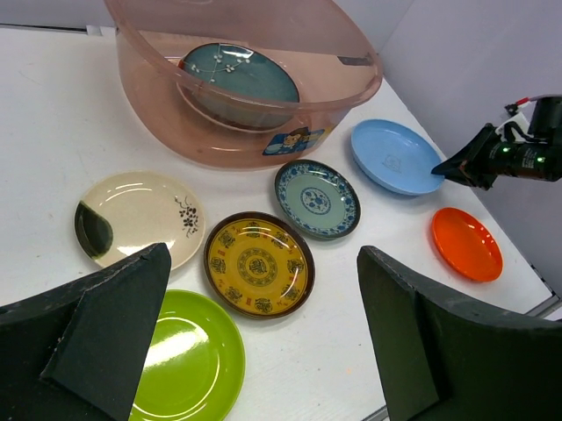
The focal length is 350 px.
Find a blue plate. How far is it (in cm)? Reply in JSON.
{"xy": [397, 158], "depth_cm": 69.4}
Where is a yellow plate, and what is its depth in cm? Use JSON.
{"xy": [258, 260], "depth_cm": 46.2}
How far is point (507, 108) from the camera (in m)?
0.606
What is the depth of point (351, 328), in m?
0.461
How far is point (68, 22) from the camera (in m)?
0.594
